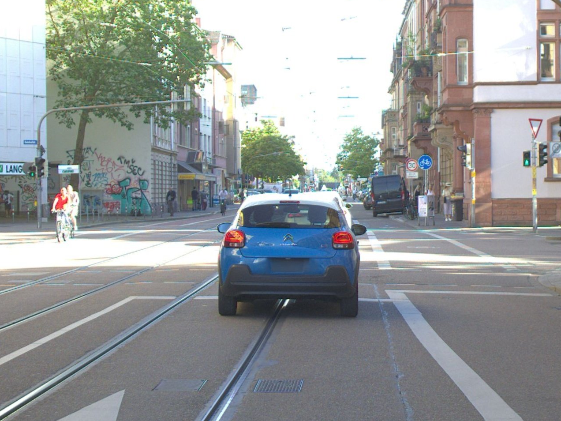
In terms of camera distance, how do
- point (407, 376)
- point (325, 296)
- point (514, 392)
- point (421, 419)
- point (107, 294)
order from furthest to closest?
point (107, 294)
point (325, 296)
point (407, 376)
point (514, 392)
point (421, 419)

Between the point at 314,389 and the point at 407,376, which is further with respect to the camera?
the point at 407,376

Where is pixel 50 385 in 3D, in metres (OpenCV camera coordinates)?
(-1.79, 1.36, 11.80)

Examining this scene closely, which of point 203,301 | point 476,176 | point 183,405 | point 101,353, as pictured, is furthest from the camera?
point 476,176

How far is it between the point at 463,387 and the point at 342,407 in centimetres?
135

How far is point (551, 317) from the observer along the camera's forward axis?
1847cm

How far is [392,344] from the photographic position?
1485 centimetres

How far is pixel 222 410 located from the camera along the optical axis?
1049cm

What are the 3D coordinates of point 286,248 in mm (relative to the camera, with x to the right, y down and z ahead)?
(62, 433, 17391)

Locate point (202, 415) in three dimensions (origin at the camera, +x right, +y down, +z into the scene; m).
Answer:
(-0.53, 1.38, 10.25)

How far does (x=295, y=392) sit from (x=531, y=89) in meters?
49.4

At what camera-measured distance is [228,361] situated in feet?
43.8

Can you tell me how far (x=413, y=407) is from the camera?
1049 centimetres

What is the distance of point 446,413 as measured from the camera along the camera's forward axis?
10211 mm

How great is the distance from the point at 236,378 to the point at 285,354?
175cm

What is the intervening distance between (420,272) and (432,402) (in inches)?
650

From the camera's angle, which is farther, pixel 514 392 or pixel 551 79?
pixel 551 79

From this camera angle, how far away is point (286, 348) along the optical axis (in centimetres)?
1444

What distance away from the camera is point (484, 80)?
2406 inches

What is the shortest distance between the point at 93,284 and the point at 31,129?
183 ft

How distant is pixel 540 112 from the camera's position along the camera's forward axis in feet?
176

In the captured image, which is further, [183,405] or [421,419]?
[183,405]

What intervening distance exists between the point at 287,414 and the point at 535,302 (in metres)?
11.2
